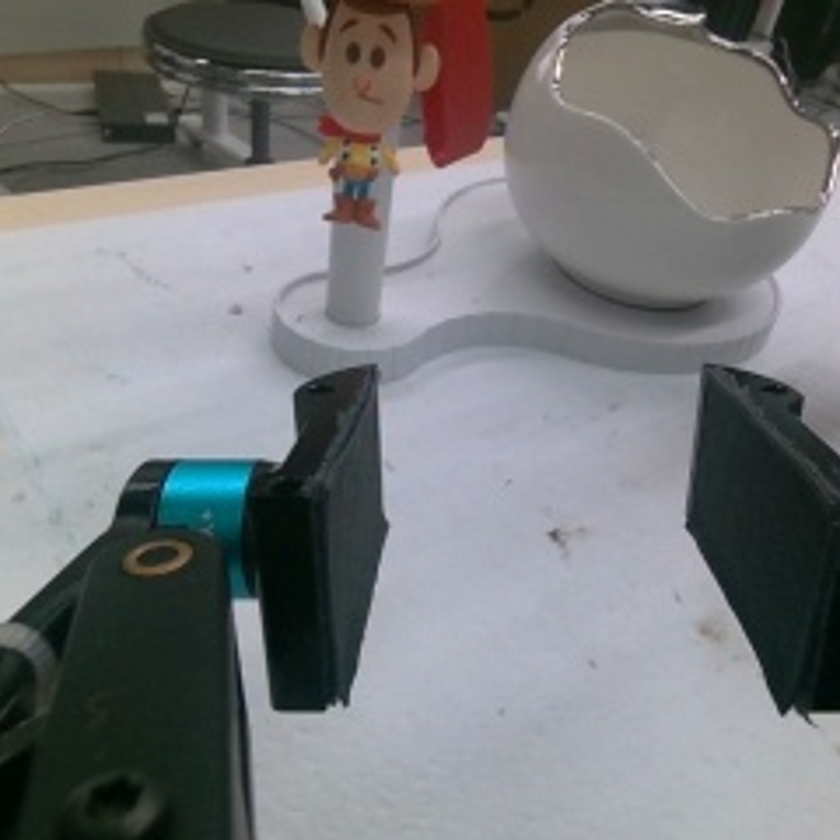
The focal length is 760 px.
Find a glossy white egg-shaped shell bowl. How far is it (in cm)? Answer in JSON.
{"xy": [635, 201], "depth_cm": 27.3}
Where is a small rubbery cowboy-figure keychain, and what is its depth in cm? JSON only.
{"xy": [372, 57], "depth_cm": 21.5}
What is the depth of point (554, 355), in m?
0.31
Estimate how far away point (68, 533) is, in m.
0.20
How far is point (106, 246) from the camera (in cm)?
31.7
